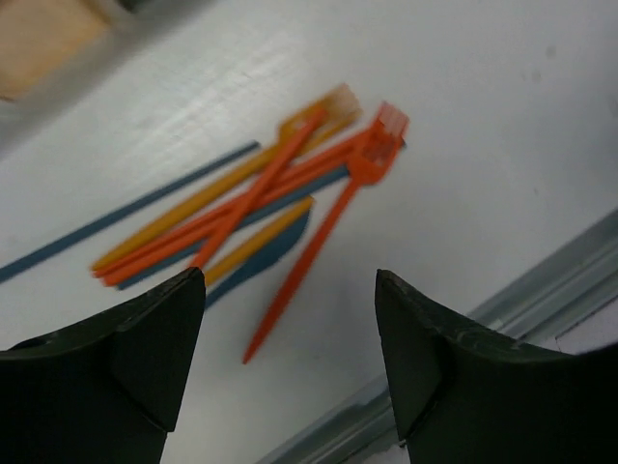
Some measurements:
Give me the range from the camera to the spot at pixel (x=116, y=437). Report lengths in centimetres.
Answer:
~8.1 centimetres
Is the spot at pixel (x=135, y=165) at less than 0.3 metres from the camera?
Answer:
yes
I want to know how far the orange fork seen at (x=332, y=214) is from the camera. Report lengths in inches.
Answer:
~8.7 inches
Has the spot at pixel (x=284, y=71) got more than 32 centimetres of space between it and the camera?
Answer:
no
